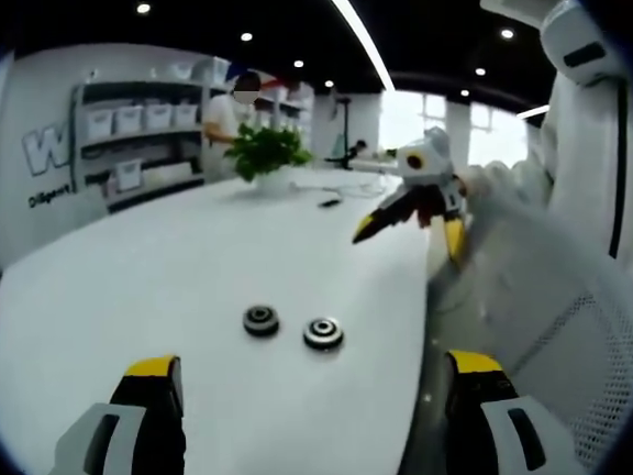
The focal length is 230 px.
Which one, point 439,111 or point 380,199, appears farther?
point 439,111

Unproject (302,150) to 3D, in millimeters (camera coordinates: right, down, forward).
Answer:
(-53, -351, 890)

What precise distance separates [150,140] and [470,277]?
113.05 inches

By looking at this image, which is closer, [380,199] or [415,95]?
[380,199]

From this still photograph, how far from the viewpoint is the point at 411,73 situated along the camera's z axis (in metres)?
3.40

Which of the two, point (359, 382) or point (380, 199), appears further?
point (380, 199)

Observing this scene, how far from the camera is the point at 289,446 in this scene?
0.424 feet

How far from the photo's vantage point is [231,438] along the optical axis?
129 millimetres

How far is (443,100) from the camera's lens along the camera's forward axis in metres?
3.83

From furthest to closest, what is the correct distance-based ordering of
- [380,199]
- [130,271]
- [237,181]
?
[237,181] > [380,199] > [130,271]

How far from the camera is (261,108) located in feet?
10.44

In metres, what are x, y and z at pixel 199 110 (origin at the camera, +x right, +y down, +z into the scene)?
(-1.285, -1.436, 2.090)

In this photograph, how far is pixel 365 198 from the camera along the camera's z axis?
37.32 inches

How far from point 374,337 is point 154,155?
112.52 inches

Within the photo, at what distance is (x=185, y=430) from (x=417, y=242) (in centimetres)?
56.3

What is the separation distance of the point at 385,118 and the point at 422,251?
15.790 feet

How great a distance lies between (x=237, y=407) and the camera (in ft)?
0.53

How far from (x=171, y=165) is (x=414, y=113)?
4.57 m

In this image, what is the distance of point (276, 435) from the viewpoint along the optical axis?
0.453 ft

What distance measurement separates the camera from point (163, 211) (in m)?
0.76

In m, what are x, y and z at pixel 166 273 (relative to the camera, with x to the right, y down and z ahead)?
(-0.274, 0.062, 0.360)

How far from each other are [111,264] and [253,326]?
0.41 metres

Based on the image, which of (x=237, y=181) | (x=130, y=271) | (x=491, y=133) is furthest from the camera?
(x=491, y=133)
